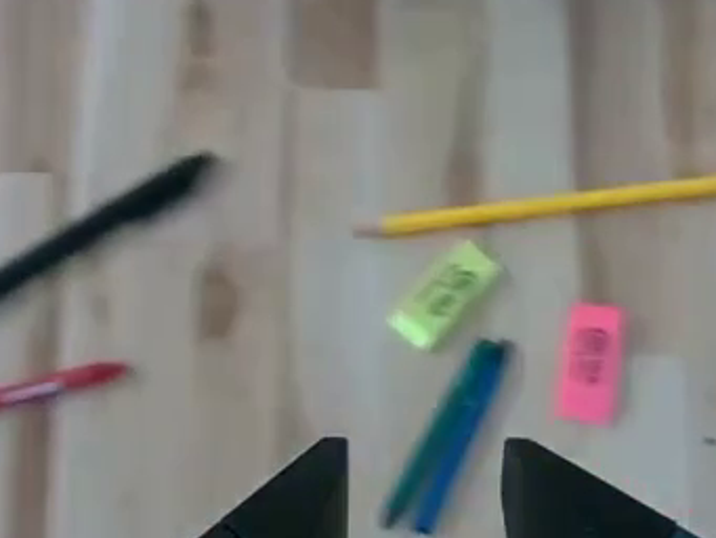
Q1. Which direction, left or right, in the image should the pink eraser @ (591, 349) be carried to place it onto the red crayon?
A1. Left.

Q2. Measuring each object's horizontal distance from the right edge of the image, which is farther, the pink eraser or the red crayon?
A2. The red crayon.

